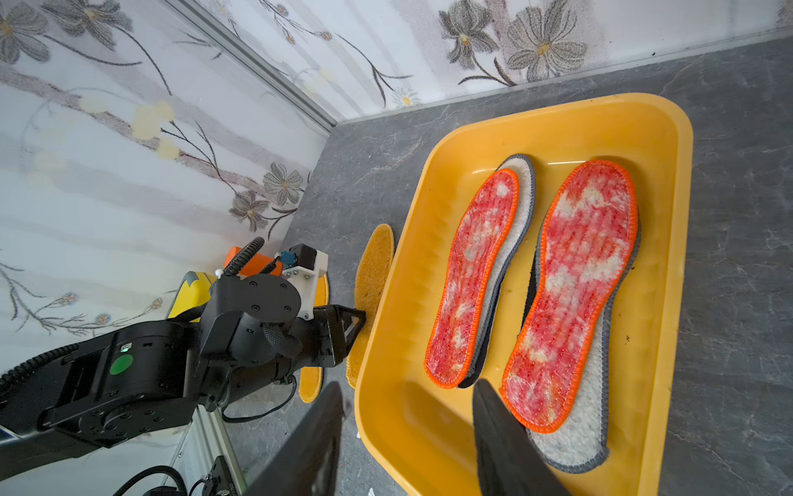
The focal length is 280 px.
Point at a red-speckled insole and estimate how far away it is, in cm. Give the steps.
Location: (488, 218)
Opposite edges: (437, 384), (501, 170)
Size in the image = √((501 − 437)² + (384 − 170)²) = 223 px
Actual size ≈ 24.0 cm
Distance = focal length × actual size ÷ size in the image = 280 × 24.0 ÷ 223 = 30.1 cm
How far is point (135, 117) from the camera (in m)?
0.557
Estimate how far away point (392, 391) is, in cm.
33.4
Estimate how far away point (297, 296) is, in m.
0.279
